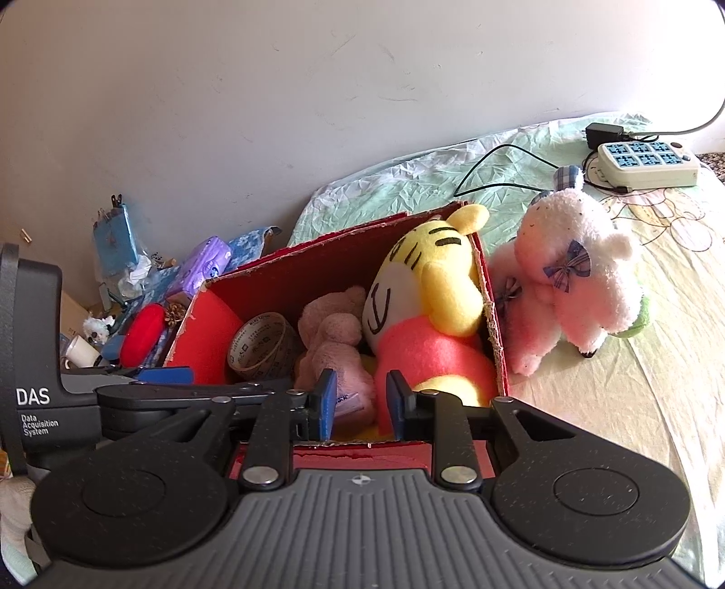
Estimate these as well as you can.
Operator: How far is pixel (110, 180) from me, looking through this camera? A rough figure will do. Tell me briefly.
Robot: The distance between the lens and pixel (110, 180) is 78 cm.
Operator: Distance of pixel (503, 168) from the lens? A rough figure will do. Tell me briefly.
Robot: The z-distance from the camera to pixel (503, 168) is 50 cm.
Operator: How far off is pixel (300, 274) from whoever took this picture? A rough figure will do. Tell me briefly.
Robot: The range from the camera to pixel (300, 274) is 34 cm.
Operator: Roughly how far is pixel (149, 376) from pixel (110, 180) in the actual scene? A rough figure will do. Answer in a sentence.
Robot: Measured point to point, pixel (149, 376) and pixel (110, 180) are 93 cm apart.
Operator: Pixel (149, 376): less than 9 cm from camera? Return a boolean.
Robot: False
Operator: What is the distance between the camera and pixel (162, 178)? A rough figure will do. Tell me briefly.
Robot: Pixel (162, 178) appears at a camera distance of 77 cm.
